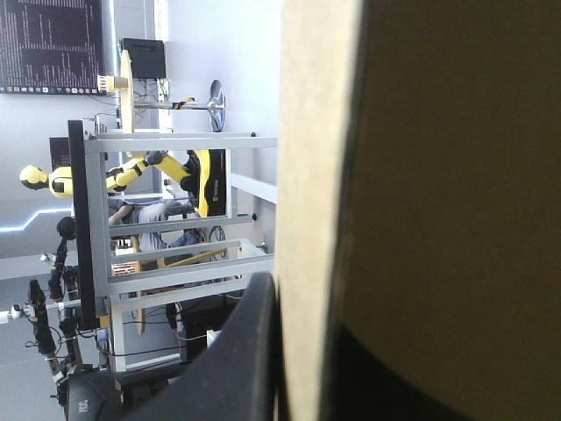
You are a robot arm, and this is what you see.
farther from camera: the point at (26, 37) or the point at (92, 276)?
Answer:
point at (26, 37)
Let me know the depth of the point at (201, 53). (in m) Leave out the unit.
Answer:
4.19
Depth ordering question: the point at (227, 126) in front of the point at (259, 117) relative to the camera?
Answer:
No
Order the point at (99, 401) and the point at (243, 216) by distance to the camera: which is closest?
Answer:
point at (99, 401)
